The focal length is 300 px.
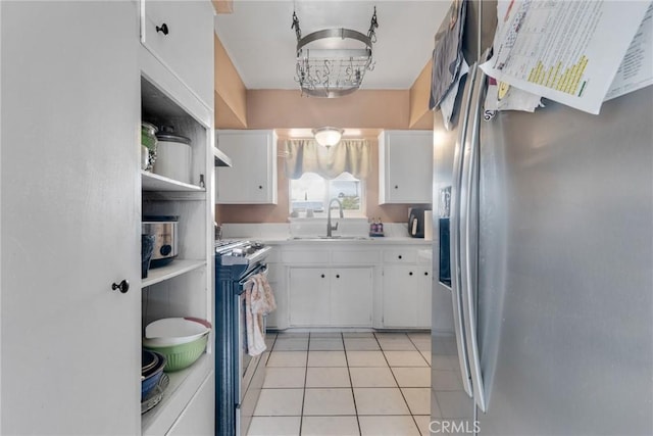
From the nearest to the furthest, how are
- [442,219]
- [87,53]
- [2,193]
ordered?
[2,193] < [87,53] < [442,219]

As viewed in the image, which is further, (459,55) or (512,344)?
(459,55)

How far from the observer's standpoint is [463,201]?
86 cm

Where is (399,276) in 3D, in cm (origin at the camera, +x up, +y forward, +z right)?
(-57, 296, 72)

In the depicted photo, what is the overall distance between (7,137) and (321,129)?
262cm

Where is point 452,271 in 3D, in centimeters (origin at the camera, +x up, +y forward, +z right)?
(-16, 93, 39)

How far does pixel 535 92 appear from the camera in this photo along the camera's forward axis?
612 millimetres

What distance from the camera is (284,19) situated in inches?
80.6

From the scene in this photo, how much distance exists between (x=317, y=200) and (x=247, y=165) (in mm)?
969

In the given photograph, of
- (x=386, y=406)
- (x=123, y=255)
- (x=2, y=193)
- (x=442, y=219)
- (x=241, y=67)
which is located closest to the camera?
(x=2, y=193)

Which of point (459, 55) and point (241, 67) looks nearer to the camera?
point (459, 55)

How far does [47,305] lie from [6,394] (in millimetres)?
133

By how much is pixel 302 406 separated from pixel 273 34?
2.53 metres

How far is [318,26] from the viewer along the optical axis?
83.2 inches

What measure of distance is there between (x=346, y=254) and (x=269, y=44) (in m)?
1.93

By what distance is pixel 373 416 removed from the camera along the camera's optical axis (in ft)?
5.72

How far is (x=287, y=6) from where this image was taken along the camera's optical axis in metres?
1.92

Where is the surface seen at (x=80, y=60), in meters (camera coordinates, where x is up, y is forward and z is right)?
(0.31, 0.59, -0.48)

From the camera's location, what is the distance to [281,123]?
3139 mm

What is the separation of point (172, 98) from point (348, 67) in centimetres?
165

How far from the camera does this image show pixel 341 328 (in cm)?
300

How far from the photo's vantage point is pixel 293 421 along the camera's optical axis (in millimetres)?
1693

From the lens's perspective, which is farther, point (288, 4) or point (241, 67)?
point (241, 67)
